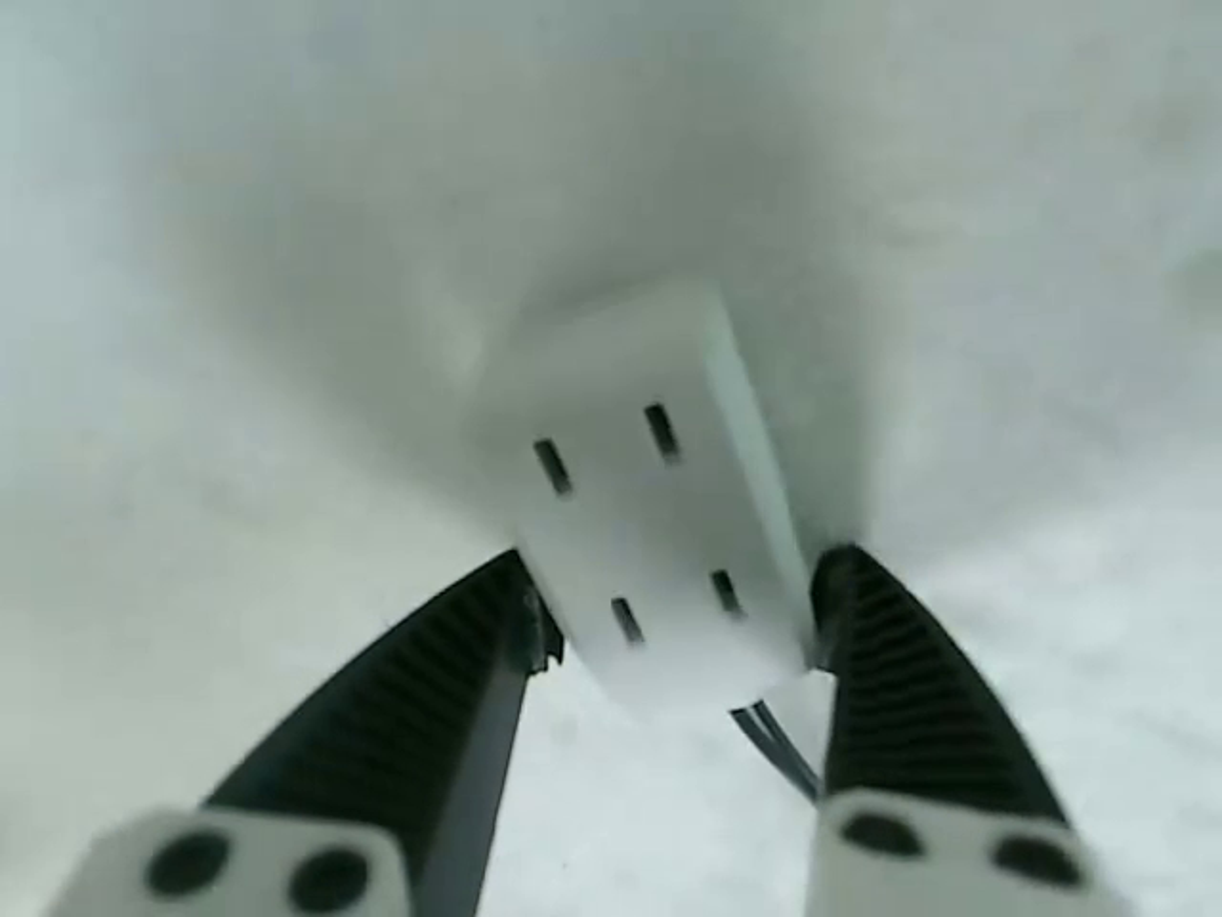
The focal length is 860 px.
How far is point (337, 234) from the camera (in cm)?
10.0
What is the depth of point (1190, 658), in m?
0.12
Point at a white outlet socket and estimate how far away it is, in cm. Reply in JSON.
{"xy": [642, 459], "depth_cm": 10.0}
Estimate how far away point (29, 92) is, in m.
0.09
